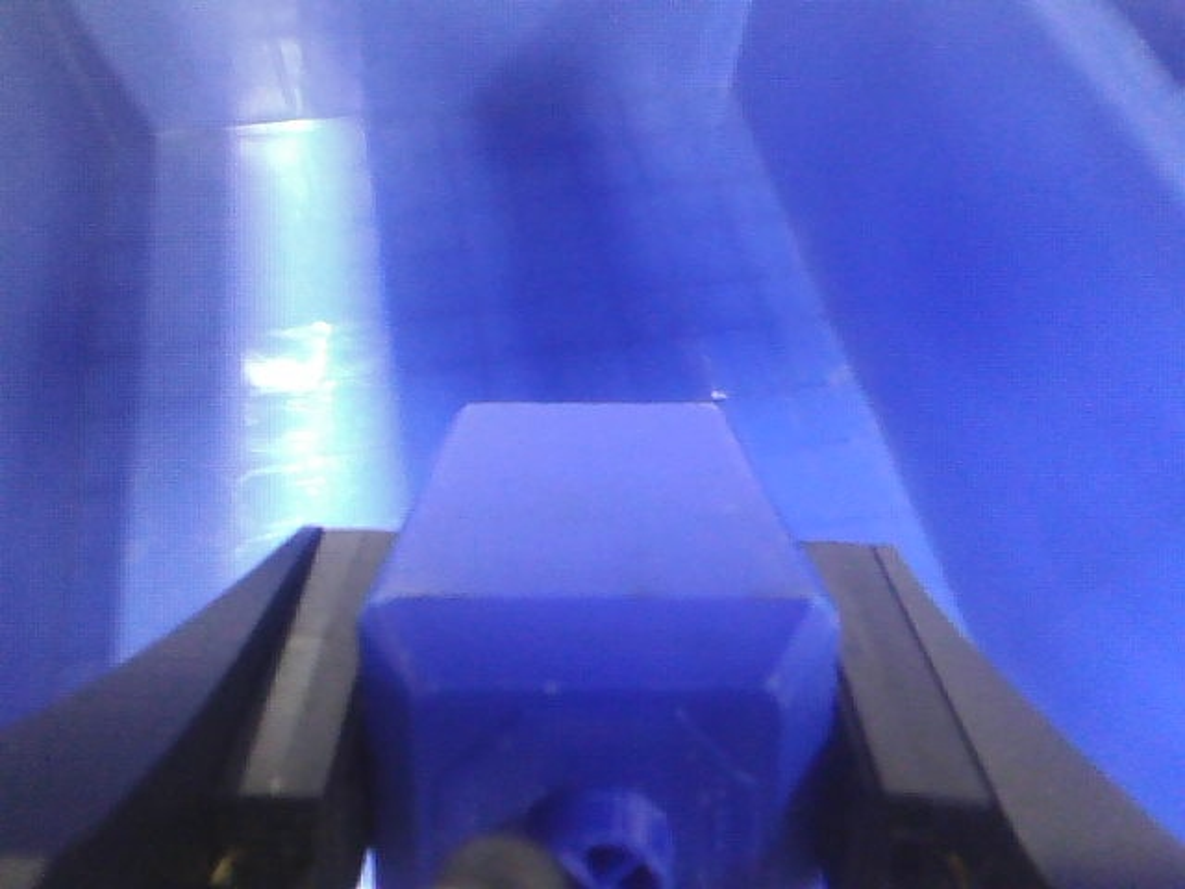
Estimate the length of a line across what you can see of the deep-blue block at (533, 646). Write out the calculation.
Real size ≈ 4.0 cm
Opposite edges: (363, 646), (835, 646)
Size in pixels = 835 − 363 = 472 px
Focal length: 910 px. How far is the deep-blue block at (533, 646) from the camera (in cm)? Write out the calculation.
Depth = focal length × real size ÷ size in pixels = 910 × 4.0 ÷ 472 = 7.7 cm
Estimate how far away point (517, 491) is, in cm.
9.4
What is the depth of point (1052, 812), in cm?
6.5
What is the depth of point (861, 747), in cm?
7.4
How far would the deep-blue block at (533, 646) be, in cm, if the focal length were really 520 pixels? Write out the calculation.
Depth = focal length × real size ÷ size in pixels = 520 × 4.0 ÷ 472 = 4.4 cm
